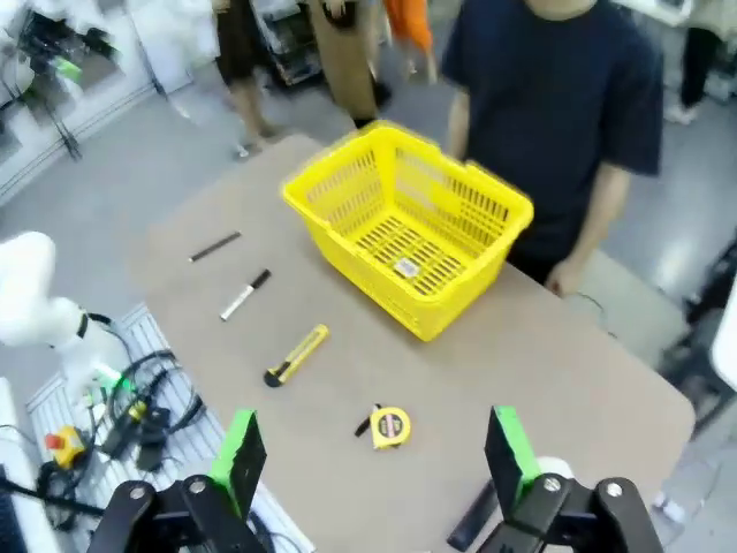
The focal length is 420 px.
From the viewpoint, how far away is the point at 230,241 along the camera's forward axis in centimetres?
90.0

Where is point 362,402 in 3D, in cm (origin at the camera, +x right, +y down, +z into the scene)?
(-1.1, 18.7, 65.5)

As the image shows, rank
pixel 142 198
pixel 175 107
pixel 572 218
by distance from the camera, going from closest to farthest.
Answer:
pixel 572 218 < pixel 142 198 < pixel 175 107

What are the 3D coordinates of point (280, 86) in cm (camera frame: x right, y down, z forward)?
(-69.2, -155.4, 294.9)

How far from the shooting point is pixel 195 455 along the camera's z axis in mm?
770

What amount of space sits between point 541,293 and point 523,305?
0.048 metres

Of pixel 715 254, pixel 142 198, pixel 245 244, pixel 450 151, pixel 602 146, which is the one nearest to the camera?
pixel 602 146

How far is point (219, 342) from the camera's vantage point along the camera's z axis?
750mm

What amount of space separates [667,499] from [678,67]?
4.218 metres

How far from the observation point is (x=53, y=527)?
0.640 metres

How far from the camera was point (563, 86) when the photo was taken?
1.929 feet

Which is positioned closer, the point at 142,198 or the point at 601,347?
the point at 601,347

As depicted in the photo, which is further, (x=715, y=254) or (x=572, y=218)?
(x=715, y=254)

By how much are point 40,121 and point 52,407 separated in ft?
11.252

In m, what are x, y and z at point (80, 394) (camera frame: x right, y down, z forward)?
(-0.688, 0.257, 0.801)

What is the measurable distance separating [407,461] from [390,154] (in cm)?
55.1

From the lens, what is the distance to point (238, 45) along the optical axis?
1.842 meters

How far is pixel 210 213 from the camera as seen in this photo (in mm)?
966

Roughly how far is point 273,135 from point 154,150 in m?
1.023

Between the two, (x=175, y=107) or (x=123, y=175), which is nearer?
(x=123, y=175)

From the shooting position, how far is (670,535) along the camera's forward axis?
1080mm

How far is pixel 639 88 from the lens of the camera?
1.683ft

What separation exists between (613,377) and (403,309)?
384 mm
